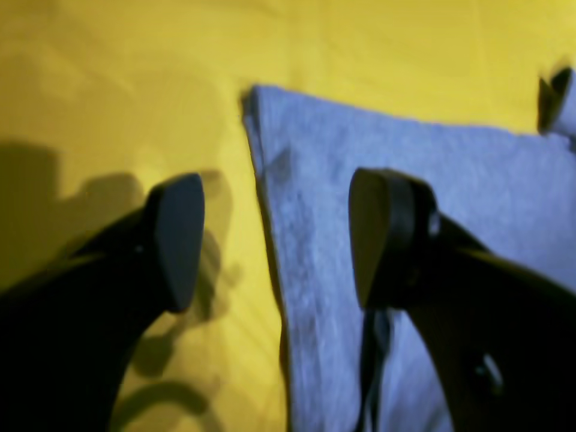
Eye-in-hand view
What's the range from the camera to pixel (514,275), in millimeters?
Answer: about 59 millimeters
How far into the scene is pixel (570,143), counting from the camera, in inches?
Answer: about 16 inches
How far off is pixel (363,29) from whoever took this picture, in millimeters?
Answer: about 280 millimeters
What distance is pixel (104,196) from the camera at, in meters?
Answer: about 0.18 meters
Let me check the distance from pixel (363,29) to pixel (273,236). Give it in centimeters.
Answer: about 20 centimeters
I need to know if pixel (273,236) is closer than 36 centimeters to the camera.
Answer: yep
